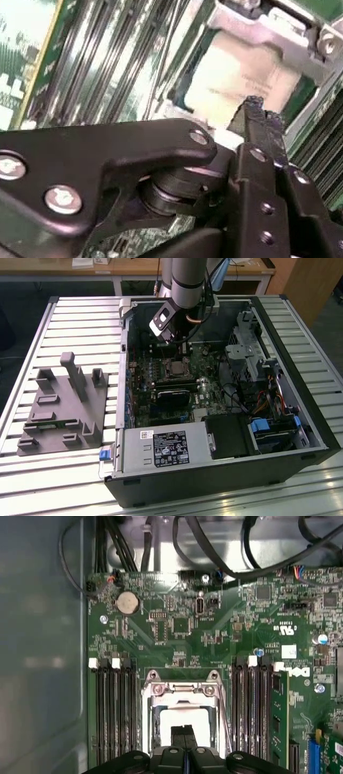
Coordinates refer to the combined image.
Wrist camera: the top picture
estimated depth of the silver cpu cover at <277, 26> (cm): 16.0
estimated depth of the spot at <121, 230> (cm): 10.3
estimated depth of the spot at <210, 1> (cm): 16.8
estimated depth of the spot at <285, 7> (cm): 16.5
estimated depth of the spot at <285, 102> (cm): 18.0
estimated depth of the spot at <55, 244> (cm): 6.8
